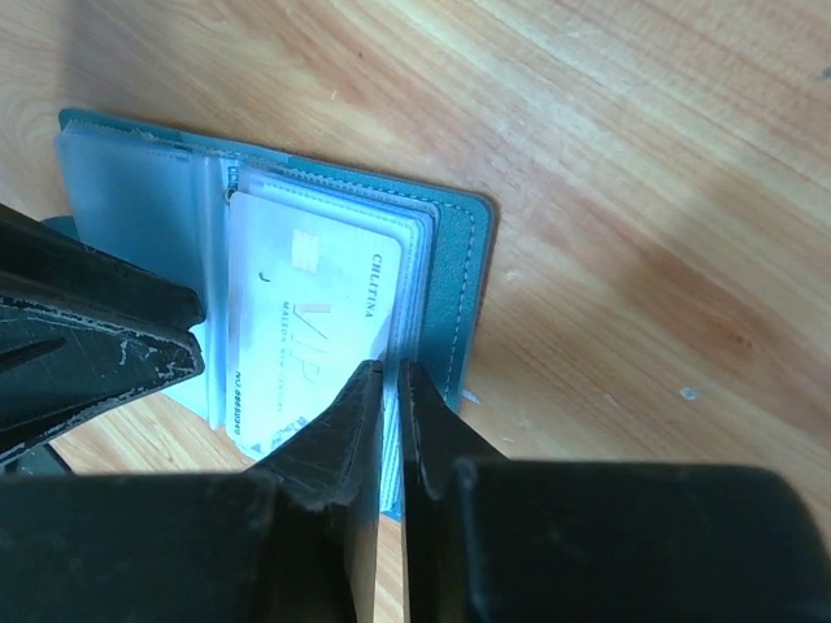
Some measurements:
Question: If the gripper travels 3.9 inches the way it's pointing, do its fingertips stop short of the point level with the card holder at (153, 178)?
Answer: No.

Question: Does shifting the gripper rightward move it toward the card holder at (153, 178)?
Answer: No.

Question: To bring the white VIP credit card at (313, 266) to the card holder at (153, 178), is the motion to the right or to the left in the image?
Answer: Left.

